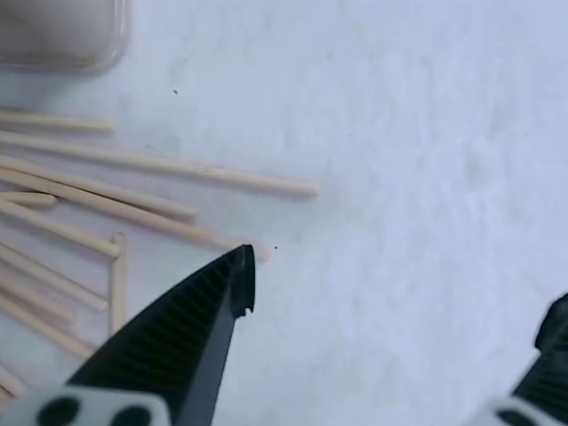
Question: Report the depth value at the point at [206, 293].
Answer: 0.110 meters.

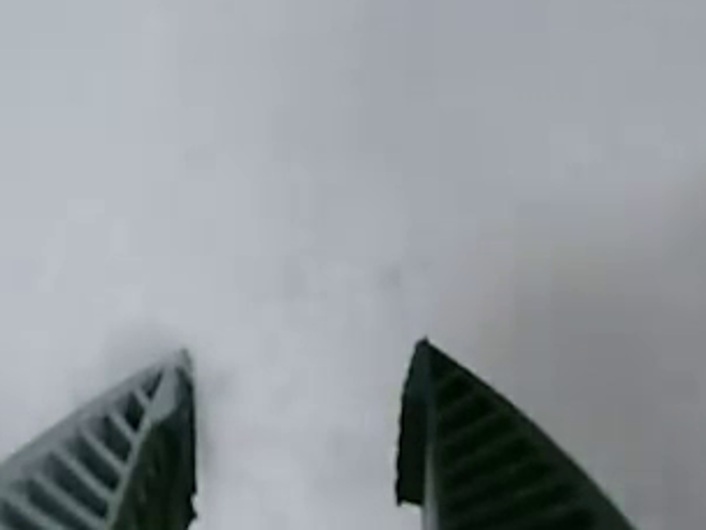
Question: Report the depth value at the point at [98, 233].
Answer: 0.255 meters.

